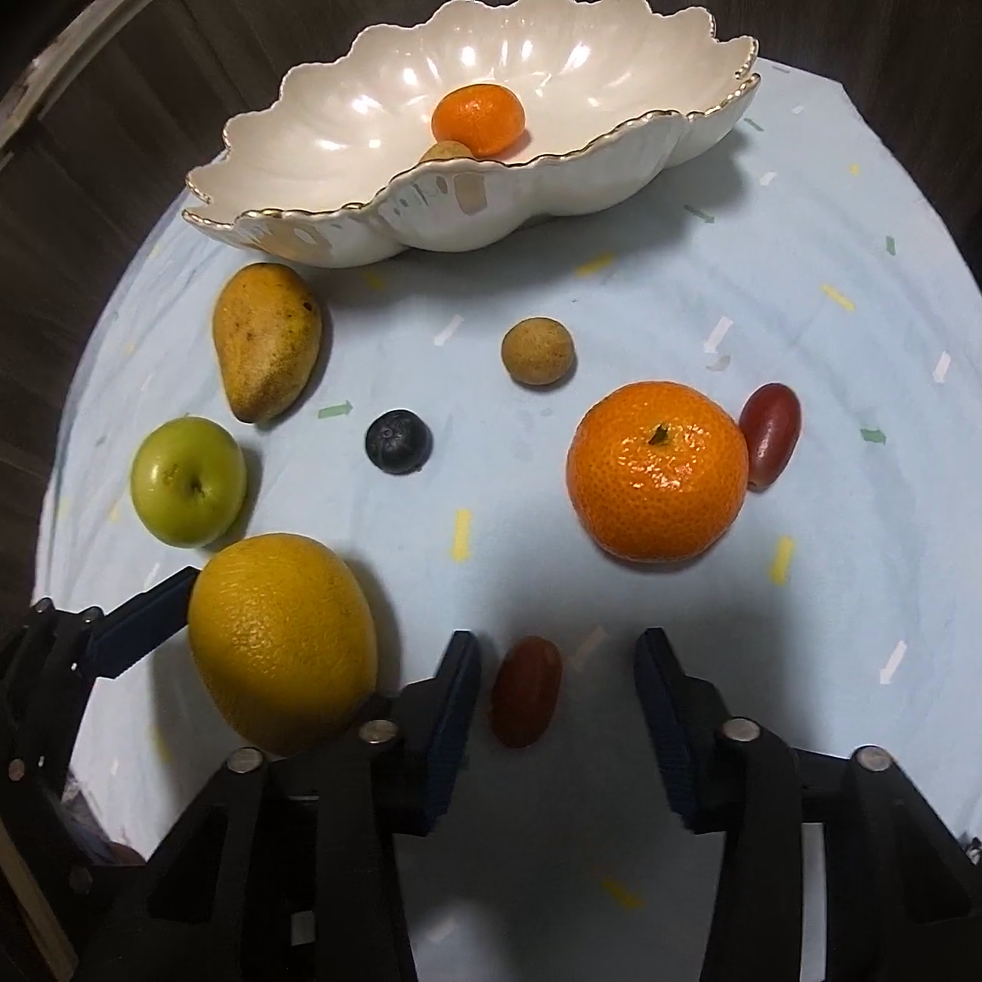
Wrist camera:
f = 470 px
Q: Does the small brown fruit at (539, 349) need a smaller clear spot on the shelf than the mandarin at (656, 458) before the robot sets it down? Answer in JSON.
A: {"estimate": "yes"}
Q: Would nudging the camera rightward bring the mandarin at (656, 458) closer to the middle of the view? Answer in JSON.
A: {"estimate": "yes"}
